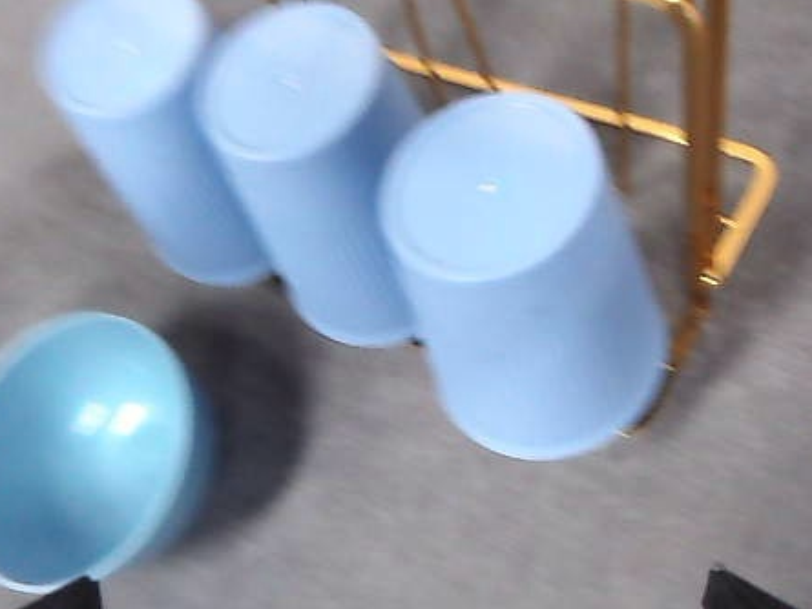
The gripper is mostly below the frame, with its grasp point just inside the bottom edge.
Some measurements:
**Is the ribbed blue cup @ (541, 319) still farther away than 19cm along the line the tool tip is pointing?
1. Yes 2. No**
2

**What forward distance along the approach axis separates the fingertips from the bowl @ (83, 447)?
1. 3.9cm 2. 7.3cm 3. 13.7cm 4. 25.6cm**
4

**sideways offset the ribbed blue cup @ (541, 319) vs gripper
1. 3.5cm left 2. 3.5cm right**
2

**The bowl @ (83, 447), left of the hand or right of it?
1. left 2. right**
1

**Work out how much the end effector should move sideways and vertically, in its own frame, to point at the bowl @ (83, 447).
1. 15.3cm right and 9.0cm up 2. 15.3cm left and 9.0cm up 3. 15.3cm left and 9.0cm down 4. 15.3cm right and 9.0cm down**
3

